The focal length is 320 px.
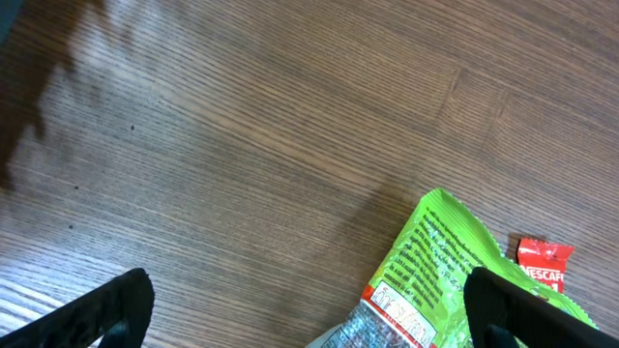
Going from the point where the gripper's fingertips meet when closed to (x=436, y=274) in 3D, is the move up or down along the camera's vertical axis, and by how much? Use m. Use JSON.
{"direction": "down", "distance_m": 0.021}

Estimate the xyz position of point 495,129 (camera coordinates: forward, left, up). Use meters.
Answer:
(0.204, -0.121, 0.030)

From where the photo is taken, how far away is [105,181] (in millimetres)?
176

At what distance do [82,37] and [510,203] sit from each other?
27.8cm

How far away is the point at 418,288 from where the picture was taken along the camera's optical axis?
169mm

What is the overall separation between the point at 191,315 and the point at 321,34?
184 mm

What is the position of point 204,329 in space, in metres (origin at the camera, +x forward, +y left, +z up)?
(0.183, 0.063, -0.091)

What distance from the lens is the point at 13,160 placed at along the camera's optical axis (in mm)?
170

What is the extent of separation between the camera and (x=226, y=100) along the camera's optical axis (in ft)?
0.60

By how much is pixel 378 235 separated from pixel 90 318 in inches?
6.11

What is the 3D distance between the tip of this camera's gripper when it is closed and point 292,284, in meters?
0.10

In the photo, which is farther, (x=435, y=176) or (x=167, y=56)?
(x=435, y=176)

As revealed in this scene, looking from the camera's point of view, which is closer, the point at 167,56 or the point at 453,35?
the point at 167,56

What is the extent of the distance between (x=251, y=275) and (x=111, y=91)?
0.435 ft

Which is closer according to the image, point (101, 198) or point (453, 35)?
point (101, 198)

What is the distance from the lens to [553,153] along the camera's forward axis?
0.21 metres

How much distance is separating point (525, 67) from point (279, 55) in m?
0.16

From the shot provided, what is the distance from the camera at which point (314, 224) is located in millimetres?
190

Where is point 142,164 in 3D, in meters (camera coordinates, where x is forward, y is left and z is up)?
(0.178, 0.096, 0.006)

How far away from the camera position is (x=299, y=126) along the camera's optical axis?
188 mm

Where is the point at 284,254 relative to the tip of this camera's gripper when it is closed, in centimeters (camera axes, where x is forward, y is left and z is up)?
(9.3, 1.5, -1.4)

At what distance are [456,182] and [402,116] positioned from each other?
0.06 metres

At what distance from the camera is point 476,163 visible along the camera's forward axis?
7.97 inches

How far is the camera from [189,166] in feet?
0.59

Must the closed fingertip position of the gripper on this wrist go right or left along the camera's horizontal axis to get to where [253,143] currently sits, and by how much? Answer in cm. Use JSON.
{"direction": "left", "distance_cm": 3.3}
